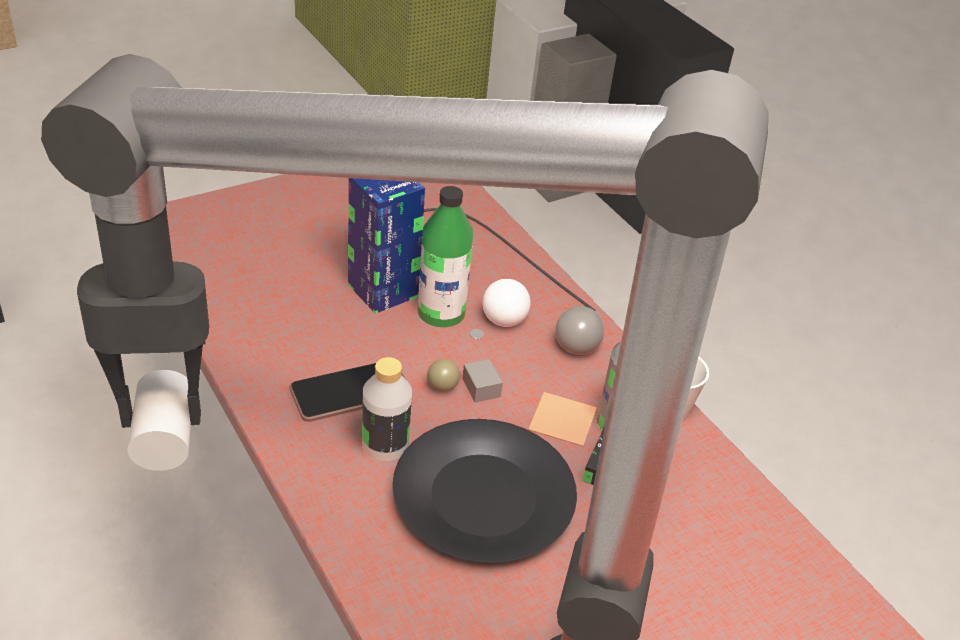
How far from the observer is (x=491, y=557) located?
120.1 cm

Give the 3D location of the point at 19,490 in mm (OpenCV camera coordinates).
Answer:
(-927, 343, 2187)

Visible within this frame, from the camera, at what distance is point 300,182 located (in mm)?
1742

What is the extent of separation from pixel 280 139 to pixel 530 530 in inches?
25.61

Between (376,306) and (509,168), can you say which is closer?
(509,168)

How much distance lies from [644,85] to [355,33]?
3.495ft

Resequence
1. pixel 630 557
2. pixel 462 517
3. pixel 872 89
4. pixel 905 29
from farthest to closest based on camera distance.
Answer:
pixel 905 29, pixel 872 89, pixel 462 517, pixel 630 557

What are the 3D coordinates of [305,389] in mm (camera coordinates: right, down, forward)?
(-222, 89, 1383)

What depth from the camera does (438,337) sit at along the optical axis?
149.2cm

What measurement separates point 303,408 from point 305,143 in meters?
0.671

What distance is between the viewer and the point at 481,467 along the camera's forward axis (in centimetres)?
131.6

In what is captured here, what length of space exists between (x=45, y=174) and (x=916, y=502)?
2.386 m

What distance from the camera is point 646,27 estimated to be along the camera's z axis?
280.0cm

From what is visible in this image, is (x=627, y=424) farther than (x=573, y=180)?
Yes

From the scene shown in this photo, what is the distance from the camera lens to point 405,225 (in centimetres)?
144.8

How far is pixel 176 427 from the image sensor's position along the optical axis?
98.1 centimetres

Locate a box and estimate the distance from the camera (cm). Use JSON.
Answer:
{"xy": [385, 241], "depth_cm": 144.2}

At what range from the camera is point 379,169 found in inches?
28.88
